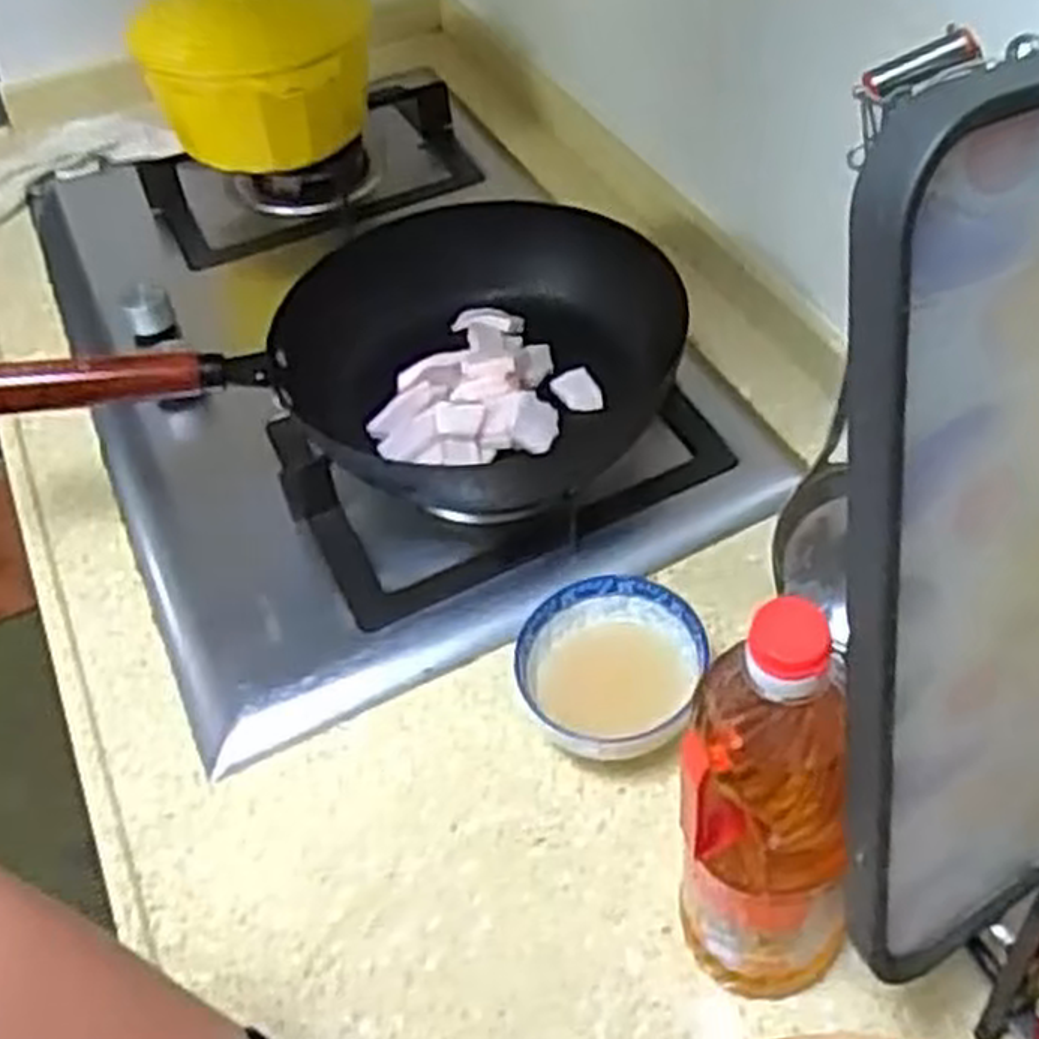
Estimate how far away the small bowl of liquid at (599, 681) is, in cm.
68.0
